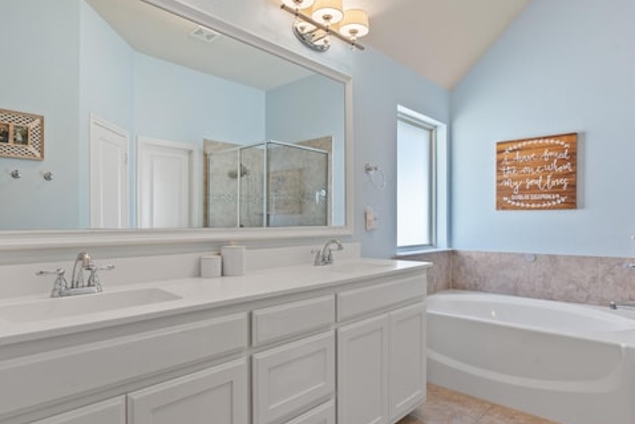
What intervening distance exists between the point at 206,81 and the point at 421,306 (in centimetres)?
155

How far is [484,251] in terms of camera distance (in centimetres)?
326

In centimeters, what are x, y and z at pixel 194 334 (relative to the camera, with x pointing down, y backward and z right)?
(35, -110, -35)

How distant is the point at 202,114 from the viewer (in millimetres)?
1778

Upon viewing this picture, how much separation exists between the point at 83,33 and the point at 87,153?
438mm

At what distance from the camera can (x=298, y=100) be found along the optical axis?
86.1 inches

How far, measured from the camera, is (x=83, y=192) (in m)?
1.40

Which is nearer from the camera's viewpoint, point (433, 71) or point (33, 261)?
point (33, 261)

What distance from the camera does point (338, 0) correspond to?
2.11 meters

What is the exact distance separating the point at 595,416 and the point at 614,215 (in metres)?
1.40

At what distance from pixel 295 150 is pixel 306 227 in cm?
43

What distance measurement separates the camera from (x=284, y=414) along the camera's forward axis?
1.34 meters

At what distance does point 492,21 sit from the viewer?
308 centimetres

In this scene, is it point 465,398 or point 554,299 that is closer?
point 465,398

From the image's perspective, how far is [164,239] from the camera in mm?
1584

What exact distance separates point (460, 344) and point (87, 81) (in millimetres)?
2420

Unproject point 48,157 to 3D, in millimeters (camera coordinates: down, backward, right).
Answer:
(-180, -1324, -900)

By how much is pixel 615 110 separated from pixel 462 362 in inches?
78.5

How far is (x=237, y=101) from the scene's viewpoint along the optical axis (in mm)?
1918

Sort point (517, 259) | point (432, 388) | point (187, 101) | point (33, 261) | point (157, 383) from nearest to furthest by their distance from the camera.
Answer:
point (157, 383) < point (33, 261) < point (187, 101) < point (432, 388) < point (517, 259)

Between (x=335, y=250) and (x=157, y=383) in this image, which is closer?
(x=157, y=383)

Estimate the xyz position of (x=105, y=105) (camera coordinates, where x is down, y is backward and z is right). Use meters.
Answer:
(-0.39, -1.48, -0.79)

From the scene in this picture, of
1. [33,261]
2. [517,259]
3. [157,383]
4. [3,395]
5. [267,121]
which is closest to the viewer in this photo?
[3,395]
